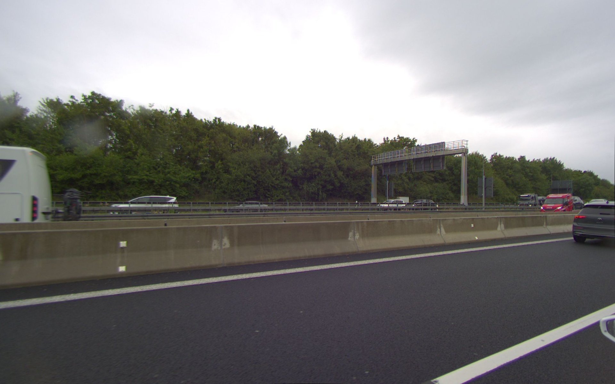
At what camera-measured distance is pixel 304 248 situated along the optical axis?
740 centimetres

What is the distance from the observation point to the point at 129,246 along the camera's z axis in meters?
5.73

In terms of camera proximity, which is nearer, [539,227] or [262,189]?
[539,227]

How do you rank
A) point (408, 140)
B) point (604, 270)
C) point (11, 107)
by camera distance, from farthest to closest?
point (408, 140), point (11, 107), point (604, 270)

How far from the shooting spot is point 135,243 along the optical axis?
18.8 ft

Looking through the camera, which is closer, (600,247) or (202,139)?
(600,247)

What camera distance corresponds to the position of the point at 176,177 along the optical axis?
39.1 m

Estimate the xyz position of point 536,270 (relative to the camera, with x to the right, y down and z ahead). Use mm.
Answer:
(4585, 1487, 6386)

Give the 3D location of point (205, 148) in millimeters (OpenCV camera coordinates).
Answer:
(-14354, -5996, 43170)

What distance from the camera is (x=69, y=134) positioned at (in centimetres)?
3551

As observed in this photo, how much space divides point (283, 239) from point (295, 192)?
41227 millimetres

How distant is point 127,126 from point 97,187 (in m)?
34.4

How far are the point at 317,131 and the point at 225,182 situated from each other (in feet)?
67.8

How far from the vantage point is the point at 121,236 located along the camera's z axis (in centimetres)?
565

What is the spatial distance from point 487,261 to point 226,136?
44.1 meters

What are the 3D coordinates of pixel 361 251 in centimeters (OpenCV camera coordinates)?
(135, 143, 816)

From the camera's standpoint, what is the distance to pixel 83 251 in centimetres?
536

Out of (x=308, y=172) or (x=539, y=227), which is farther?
(x=308, y=172)

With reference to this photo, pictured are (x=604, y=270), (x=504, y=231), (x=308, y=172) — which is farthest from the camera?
(x=308, y=172)

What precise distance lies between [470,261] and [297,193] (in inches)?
1684

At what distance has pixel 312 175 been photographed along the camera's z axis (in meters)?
50.6

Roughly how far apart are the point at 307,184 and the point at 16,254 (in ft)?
149

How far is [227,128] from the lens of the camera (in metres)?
50.5
